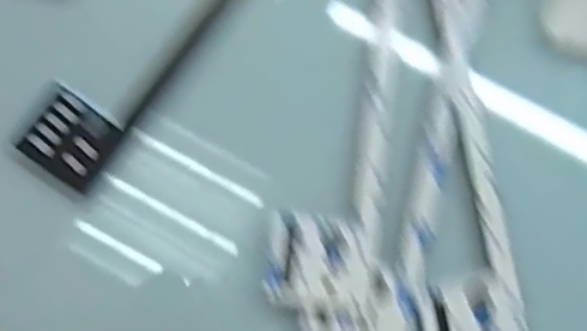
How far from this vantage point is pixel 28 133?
30.5cm

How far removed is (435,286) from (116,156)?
148 mm

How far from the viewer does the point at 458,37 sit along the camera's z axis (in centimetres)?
35.0

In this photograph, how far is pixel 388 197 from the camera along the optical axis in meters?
0.328

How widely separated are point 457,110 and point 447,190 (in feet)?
0.122

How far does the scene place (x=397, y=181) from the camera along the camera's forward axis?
12.98 inches

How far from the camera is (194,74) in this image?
322mm

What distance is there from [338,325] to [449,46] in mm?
139

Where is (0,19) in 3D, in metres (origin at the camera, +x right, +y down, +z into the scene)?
(-0.136, -0.068, 0.319)

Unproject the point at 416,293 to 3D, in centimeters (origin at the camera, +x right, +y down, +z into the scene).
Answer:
(5.1, 5.4, 32.2)

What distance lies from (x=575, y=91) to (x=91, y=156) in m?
0.228

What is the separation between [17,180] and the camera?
30.5 cm

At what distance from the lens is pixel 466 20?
35.1cm

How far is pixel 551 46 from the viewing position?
0.357 meters

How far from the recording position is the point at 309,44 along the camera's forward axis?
333 mm

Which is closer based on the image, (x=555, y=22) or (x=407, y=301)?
(x=407, y=301)

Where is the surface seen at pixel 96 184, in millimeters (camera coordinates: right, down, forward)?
(-86, 8, 306)

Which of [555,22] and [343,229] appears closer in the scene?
[343,229]

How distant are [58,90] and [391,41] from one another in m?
0.155

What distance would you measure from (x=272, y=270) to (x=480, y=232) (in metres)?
0.094

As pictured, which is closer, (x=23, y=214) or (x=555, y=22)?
(x=23, y=214)
